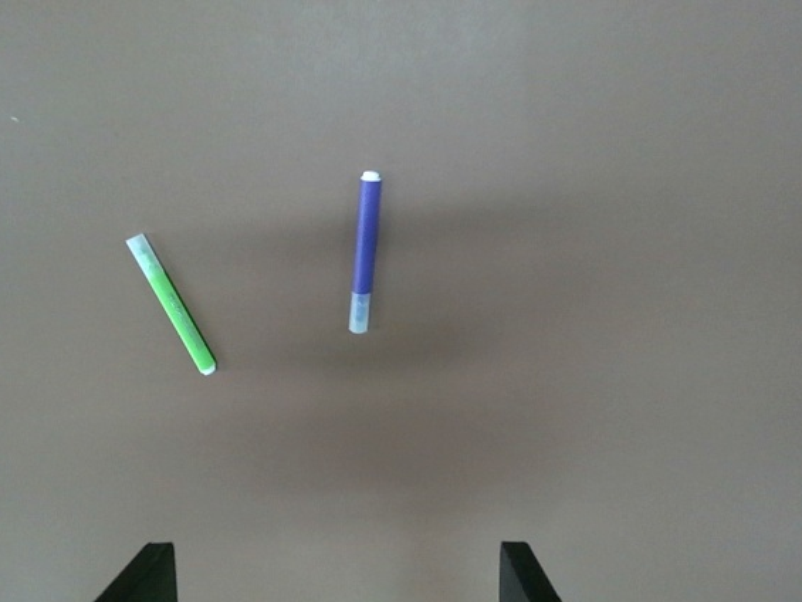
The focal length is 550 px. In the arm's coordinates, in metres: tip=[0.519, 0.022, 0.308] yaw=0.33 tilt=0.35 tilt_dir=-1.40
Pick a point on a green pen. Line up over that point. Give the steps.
Green pen: pixel (144, 254)
Going straight down, the gripper lands at: (381, 258)
Offset right in the image ≈ -0.197 m
Offset up in the image ≈ 0.006 m
Image right, in the arm's axes = (cos(yaw), sin(yaw)) = (cos(0.33), sin(0.33)) = (0.946, 0.324)
Image up, in the arm's axes = (-sin(yaw), cos(yaw)) = (-0.324, 0.946)
Move = offset right × image right + offset up × image up = -0.197 × (0.946, 0.324) + 0.006 × (-0.324, 0.946) = (-0.188, -0.058) m
Target = tip + move = (0.519, 0.022) + (-0.188, -0.058) = (0.331, -0.036) m
Length of the move = √((-0.188)² + (-0.058)²) = 0.197 m
Lined up before the move (within 0.02 m)? 0.197 ≥ 0.02, so no
